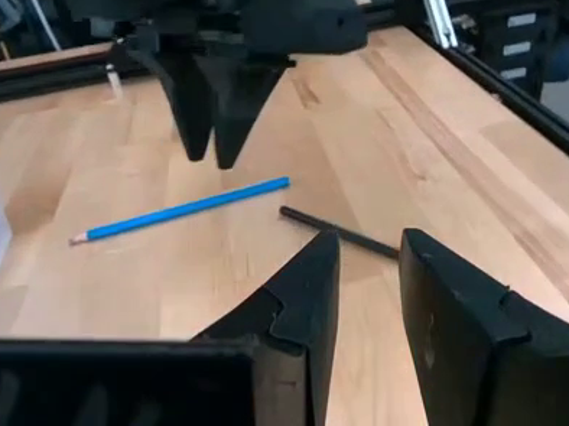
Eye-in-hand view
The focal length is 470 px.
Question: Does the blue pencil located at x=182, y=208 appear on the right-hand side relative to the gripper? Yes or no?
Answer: no

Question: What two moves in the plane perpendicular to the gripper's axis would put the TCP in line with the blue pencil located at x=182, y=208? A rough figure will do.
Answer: left 5 in, down 4 in

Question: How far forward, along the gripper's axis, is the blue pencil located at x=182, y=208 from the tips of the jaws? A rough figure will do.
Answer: 9 in

